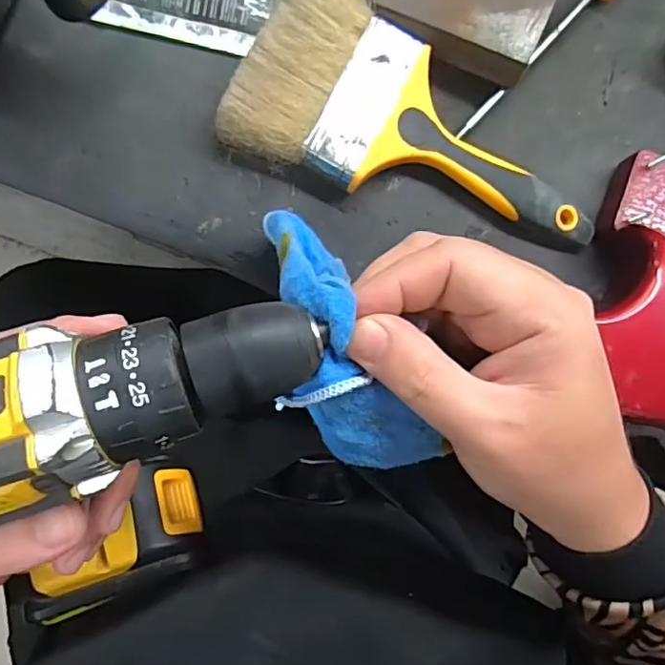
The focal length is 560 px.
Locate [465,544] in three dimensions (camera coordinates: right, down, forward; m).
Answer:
(0.104, 0.168, 0.444)

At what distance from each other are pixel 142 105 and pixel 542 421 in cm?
28.9

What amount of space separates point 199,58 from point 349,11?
94 millimetres

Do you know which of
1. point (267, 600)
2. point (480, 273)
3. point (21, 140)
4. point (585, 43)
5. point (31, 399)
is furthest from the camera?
point (585, 43)

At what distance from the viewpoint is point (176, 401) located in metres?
0.185

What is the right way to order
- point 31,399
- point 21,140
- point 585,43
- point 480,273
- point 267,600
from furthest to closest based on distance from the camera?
point 585,43 → point 21,140 → point 267,600 → point 480,273 → point 31,399

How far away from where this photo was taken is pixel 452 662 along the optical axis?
11.52 inches

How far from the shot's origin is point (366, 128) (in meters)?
0.326

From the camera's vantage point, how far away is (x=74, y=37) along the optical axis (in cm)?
33.2

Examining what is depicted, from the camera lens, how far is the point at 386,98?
0.327 metres

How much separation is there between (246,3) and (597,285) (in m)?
0.282

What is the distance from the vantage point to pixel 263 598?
11.43 inches

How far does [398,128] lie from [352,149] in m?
0.031

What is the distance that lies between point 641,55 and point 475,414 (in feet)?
1.065

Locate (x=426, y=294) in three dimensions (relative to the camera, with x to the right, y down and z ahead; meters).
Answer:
(0.034, -0.014, 0.210)

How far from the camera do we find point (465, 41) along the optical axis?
1.101 feet

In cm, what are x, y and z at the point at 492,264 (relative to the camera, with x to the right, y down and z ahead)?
(5.8, -2.5, 20.7)

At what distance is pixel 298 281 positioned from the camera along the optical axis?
22.5 cm

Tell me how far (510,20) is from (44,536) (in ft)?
1.186

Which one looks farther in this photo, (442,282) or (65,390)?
(442,282)

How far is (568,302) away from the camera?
8.19 inches

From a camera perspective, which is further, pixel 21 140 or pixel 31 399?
pixel 21 140

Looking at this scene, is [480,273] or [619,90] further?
[619,90]
